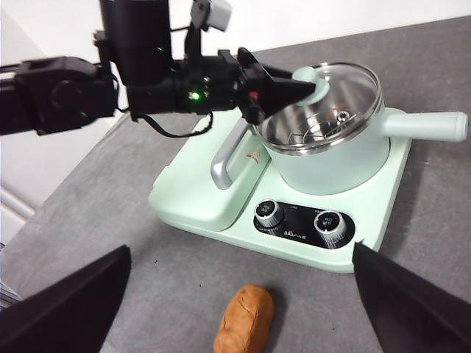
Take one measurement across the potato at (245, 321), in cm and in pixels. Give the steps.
True span: about 5.7 cm
Endpoints: (223, 315), (269, 328)
Apparent span = sqrt((269 - 223)^2 + (328 - 315)^2) = 48 px
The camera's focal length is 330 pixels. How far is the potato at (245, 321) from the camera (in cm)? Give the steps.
Distance from the camera = focal length * true span / apparent span = 330 * 5.7 / 48 = 39.2 cm
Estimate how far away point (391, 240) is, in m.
0.41
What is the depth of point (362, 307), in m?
0.38
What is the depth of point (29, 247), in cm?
75.6
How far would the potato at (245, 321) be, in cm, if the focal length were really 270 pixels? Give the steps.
Distance from the camera = focal length * true span / apparent span = 270 * 5.7 / 48 = 32.1 cm
